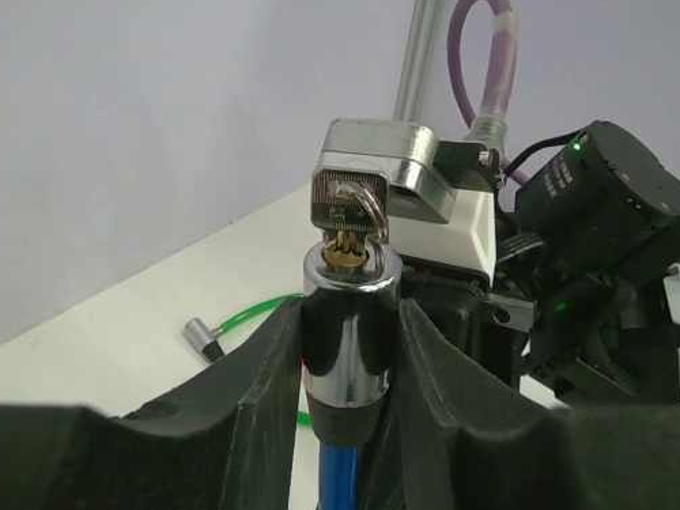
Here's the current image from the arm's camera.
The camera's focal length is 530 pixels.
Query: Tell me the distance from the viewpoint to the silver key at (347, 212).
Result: Roughly 120mm.
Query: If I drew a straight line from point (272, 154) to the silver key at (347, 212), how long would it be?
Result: Close to 655mm.
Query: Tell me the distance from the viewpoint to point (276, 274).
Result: 708mm.
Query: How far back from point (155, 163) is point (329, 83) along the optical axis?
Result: 146mm, approximately.
